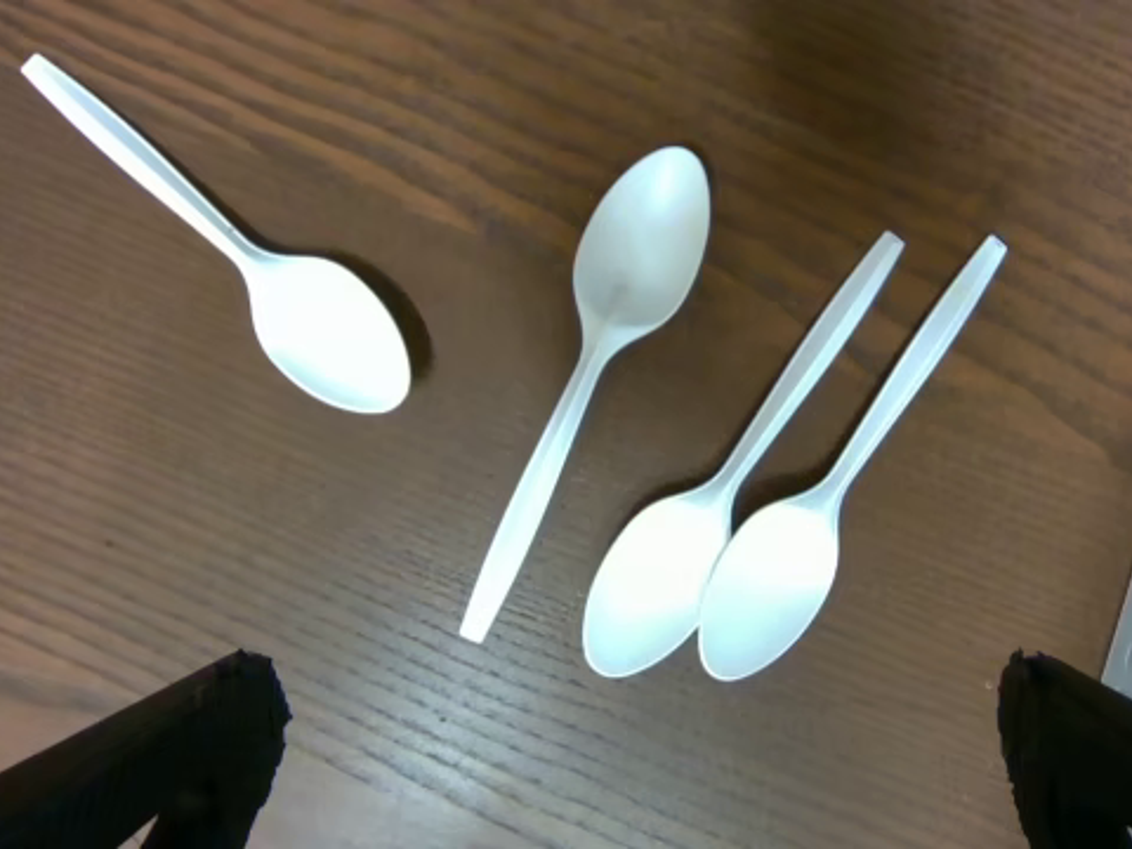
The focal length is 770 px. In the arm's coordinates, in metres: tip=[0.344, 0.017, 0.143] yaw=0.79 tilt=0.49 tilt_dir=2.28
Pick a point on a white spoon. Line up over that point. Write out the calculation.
White spoon: pixel (777, 567)
Where the gripper would land: (609, 550)
Gap right in the picture: about 0.052 m
Gap up in the picture: about -0.006 m
Picture right, in the arm's axes = (cos(yaw), sin(yaw)) = (cos(0.79), sin(0.79)) = (0.704, 0.710)
Picture up, in the arm's axes = (-sin(yaw), cos(yaw)) = (-0.710, 0.704)
Move = gap right * picture right + gap up * picture up = 0.052 * (0.704, 0.710) + (-0.006) * (-0.710, 0.704) = (0.041, 0.033) m
Target = tip + move = (0.344, 0.017) + (0.041, 0.033) = (0.385, 0.050) m
Length of the move = sqrt(0.041^2 + 0.033^2) = 0.053 m
Lined up before the move (within 0.02 m)? 0.053 >= 0.02, so no
